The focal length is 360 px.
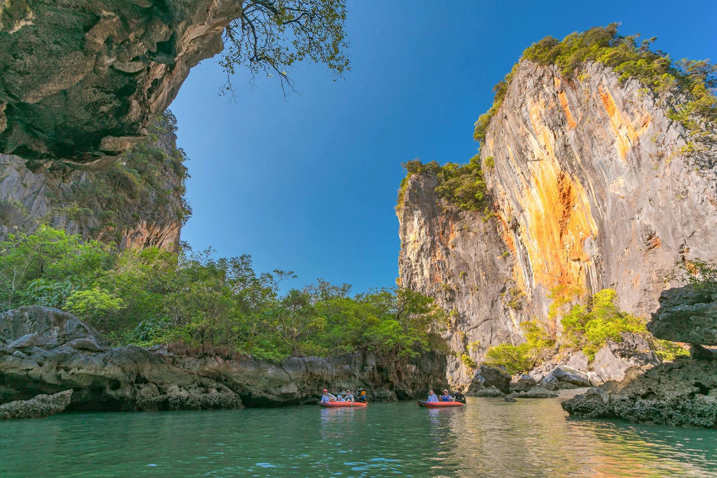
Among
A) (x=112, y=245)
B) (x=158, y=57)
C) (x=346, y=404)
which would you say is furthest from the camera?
(x=112, y=245)

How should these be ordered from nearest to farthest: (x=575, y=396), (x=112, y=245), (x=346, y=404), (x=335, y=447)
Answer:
(x=335, y=447)
(x=575, y=396)
(x=346, y=404)
(x=112, y=245)

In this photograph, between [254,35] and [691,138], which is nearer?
[254,35]

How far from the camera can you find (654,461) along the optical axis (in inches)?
265

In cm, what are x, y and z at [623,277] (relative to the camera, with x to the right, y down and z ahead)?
(2239, 327, 3084)

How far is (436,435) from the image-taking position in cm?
1010

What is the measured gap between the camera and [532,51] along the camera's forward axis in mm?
39844

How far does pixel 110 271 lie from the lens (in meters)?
20.3

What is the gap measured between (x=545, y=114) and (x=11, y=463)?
44.6 meters

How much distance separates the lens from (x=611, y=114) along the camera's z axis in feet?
107

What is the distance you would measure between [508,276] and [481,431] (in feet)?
145

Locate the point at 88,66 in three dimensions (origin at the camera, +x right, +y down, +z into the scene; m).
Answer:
(-3.36, -2.15, 4.54)

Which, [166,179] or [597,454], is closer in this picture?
[597,454]

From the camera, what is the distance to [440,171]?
60.8m

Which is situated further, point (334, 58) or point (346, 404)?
point (346, 404)

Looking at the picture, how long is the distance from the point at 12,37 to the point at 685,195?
34.8 metres

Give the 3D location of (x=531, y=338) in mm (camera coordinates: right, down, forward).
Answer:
(19727, 11342, 41500)

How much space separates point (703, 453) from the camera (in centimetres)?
738

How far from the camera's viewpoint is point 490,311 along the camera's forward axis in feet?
167

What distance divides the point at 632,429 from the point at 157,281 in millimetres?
22740

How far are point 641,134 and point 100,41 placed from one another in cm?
3708

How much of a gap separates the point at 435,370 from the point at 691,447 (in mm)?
26057

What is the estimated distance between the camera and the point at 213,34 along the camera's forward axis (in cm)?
613
